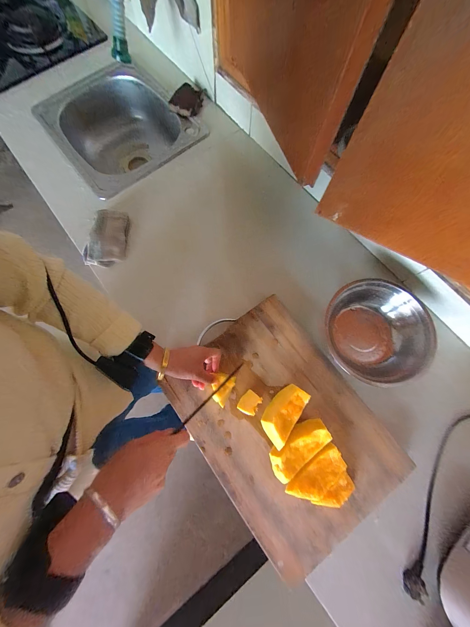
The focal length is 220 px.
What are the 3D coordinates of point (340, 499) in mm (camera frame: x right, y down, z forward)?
(189, 333, 387)

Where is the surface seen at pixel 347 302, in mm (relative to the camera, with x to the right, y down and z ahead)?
(261, -26, 504)

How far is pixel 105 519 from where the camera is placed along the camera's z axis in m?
0.24

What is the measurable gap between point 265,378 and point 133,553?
1349mm

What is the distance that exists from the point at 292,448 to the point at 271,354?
0.18 metres

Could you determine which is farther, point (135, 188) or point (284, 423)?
point (135, 188)

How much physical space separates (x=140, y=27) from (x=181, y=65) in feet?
0.49

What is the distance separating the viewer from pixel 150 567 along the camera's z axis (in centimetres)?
107.1

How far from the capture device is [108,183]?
621 millimetres

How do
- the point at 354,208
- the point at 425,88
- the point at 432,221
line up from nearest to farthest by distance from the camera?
the point at 425,88
the point at 432,221
the point at 354,208

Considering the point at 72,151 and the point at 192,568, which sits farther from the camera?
the point at 192,568

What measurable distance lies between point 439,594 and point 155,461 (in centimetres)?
55.9

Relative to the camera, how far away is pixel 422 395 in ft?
1.72

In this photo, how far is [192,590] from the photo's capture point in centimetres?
104.9

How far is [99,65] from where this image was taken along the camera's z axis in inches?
30.80

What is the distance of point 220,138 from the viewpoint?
663 mm

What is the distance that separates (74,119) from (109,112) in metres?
0.14

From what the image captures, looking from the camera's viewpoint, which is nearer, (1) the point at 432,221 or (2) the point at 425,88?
(2) the point at 425,88

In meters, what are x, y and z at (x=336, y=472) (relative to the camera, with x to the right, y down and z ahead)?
(0.188, 0.295, 0.401)

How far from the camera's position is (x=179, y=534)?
1.10m

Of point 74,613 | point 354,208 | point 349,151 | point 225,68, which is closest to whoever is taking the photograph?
point 349,151

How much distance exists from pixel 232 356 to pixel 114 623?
155.5 cm

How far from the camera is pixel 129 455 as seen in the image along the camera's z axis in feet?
0.91
